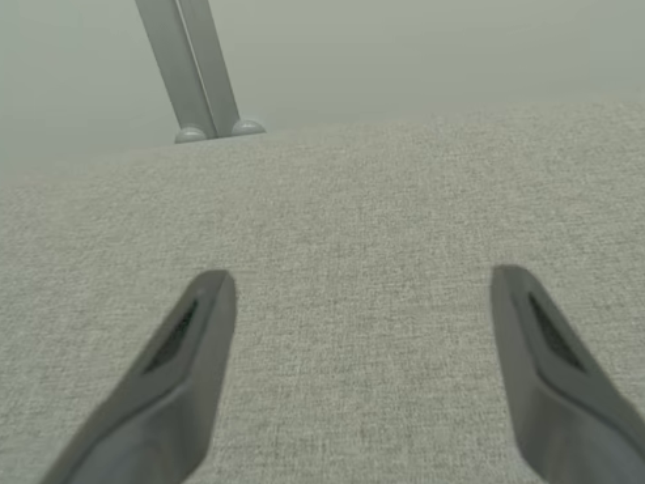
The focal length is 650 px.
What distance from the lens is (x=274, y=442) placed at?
20.4cm

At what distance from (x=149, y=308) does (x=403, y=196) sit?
12.7 cm

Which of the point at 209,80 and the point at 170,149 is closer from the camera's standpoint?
the point at 170,149

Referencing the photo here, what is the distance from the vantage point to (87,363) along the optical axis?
0.247m

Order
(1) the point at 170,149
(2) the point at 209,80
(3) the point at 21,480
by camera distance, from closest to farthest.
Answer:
(3) the point at 21,480
(1) the point at 170,149
(2) the point at 209,80

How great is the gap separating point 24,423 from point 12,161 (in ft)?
2.090

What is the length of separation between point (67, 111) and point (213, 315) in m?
0.715

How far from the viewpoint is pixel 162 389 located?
8.3cm

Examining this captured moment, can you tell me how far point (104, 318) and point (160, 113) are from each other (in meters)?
0.504

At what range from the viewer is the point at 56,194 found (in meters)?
0.378

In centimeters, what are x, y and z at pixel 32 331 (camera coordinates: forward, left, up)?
(26.9, 12.0, -3.7)

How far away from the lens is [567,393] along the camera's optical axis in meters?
0.079

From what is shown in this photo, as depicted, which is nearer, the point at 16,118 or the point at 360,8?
the point at 360,8

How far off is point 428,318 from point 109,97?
591 millimetres

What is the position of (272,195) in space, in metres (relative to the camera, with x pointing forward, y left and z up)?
(0.330, 0.025, 0.024)

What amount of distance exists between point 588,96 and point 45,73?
0.580 meters

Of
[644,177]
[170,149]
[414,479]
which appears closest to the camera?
[414,479]

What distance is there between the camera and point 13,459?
0.217m

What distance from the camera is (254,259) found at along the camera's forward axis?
28.3cm

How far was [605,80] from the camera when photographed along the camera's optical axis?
0.658 meters

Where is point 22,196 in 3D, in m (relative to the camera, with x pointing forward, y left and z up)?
(0.383, 0.177, 0.027)

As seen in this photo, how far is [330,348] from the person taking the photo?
23.2cm

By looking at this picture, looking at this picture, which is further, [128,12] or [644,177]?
[128,12]
